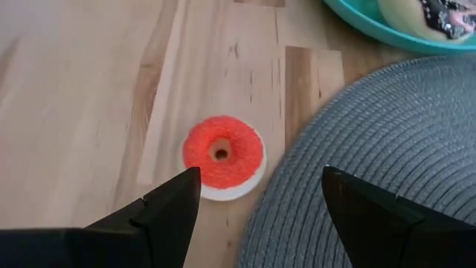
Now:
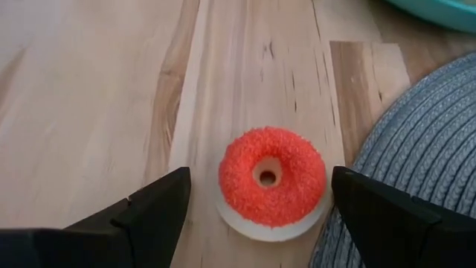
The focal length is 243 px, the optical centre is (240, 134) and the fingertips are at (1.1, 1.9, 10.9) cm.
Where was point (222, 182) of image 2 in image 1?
[184, 156]
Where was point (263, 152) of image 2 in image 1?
[217, 135]
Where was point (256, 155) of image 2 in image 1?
[212, 137]
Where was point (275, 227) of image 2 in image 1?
[221, 189]
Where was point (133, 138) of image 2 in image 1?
[117, 119]
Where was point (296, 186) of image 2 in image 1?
[238, 161]
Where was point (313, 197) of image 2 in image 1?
[251, 169]
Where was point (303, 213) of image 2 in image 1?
[242, 180]
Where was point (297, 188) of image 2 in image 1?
[239, 162]
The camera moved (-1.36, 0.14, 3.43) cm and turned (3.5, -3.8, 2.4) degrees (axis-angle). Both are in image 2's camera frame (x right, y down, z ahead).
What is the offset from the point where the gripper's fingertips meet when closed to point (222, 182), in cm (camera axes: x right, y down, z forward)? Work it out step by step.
Match in image 1: (184, 156)
Lens distortion: small
Without the rotation = (184, 156) rotated by (-3.5, 3.8, -2.4) degrees = (202, 173)
Parallax in x = 202 - 222 = -20 px
Pixels from centre = 202 - 240 = -38 px
Depth = (focal length × move right - pixels from centre × move ahead) / parallax = (243 × (-1.36) - (-38) × 3.43) / (-20) = (-330.48 - (-130.34)) / (-20) = -200.14 / (-20) = 10.0 cm
Right of the camera = (x - centre x) × depth / focal length = (222 - 240) × 10.0 / 243 = -0.7 cm
Down from the camera = (y - centre y) × depth / focal length = (182 - 134) × 10.0 / 243 = 2.0 cm
From the fingertips = (right, down, depth) - fingertips = (-0.7, 2.0, 10.0) - (1.1, 1.9, 10.9) = (-1.8, 0.1, -0.9) cm
Would closing now pinch that exact spot? yes
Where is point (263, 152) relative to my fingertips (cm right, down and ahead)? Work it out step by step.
Match in image 1: (217, 135)
Lens distortion: small
Without the rotation = (217, 135) rotated by (-3.5, 3.8, -2.4) degrees = (234, 150)
Parallax in x = 234 - 263 = -29 px
Pixels from centre = 234 - 240 = -6 px
Depth = (focal length × move right - pixels from centre × move ahead) / parallax = (243 × (-1.36) - (-6) × 3.43) / (-29) = (-330.48 - (-20.58)) / (-29) = -309.9 / (-29) = 10.7 cm
Right of the camera = (x - centre x) × depth / focal length = (263 - 240) × 10.7 / 243 = 1.0 cm
Down from the camera = (y - centre y) × depth / focal length = (152 - 134) × 10.7 / 243 = 0.8 cm
From the fingertips = (right, down, depth) - fingertips = (1.0, 0.8, 10.7) - (1.1, 1.9, 10.9) = (-0.1, -1.1, -0.2) cm
Would closing now pinch that exact spot? maybe
